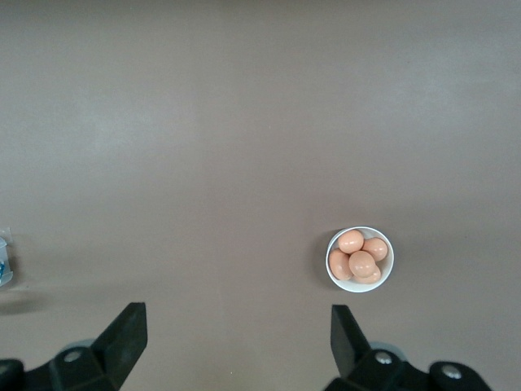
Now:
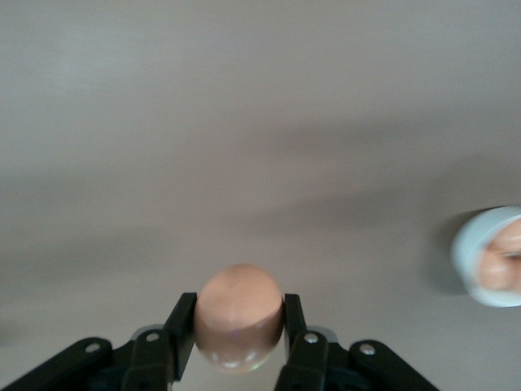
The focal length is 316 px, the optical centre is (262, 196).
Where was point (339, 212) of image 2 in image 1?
[246, 228]
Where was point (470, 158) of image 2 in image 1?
[326, 196]
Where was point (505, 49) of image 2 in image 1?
[334, 135]
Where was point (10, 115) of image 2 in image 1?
[65, 169]
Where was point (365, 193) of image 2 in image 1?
[262, 217]
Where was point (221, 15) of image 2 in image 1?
[175, 119]
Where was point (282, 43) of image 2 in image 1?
[207, 133]
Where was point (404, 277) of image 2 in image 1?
[295, 275]
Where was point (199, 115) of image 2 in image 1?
[163, 170]
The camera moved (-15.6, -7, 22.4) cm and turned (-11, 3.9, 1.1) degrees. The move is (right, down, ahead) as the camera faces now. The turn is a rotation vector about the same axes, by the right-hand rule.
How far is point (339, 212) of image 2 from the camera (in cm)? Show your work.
Same point in image 1: (246, 228)
Lens distortion: small
Without the rotation = (246, 228) rotated by (11, -3.9, -1.1) degrees = (224, 168)
Disparity in x = 224 - 339 = -115 px
Pixels from centre = 224 - 262 = -38 px
Depth = (focal length * move right - pixels from centre * move ahead) / disparity = (316 * (-15.6) - (-38) * 22.4) / (-115) = (-4929.6 - (-851.2)) / (-115) = -4078.4 / (-115) = 35.5 cm
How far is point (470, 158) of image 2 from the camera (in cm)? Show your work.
Same point in image 1: (326, 196)
Lens distortion: small
Without the rotation = (326, 196) rotated by (11, -3.9, -1.1) degrees = (304, 134)
Disparity in x = 304 - 470 = -166 px
Pixels from centre = 304 - 262 = 42 px
Depth = (focal length * move right - pixels from centre * move ahead) / disparity = (316 * (-15.6) - 42 * 22.4) / (-166) = (-4929.6 - 940.8) / (-166) = -5870.4 / (-166) = 35.4 cm
